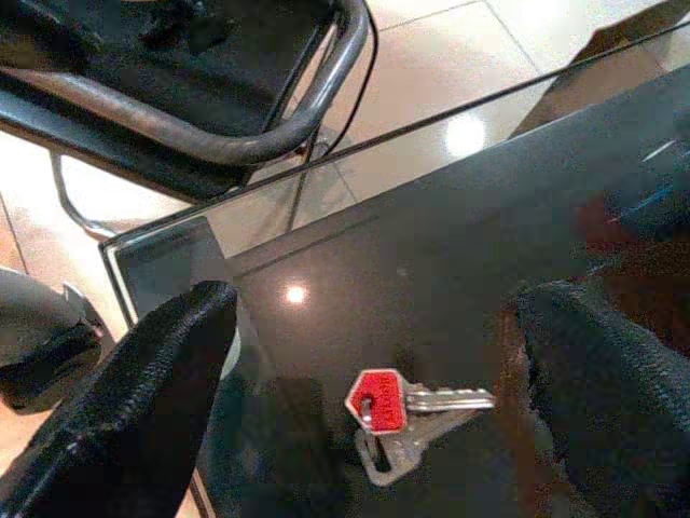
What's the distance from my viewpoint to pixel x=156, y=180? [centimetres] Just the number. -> 36
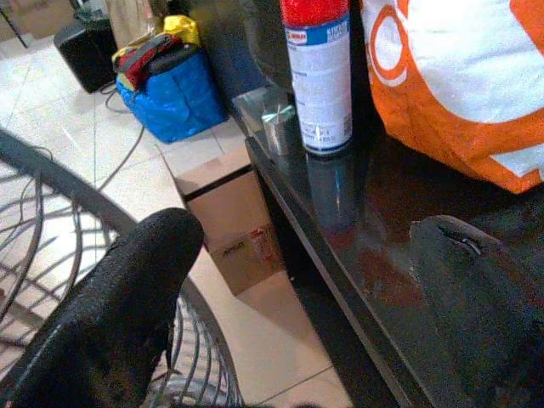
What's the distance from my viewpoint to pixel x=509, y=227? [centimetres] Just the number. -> 30
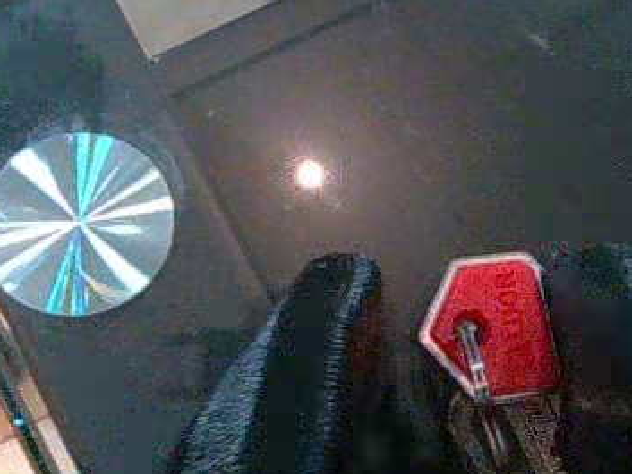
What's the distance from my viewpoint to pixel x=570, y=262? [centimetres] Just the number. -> 9
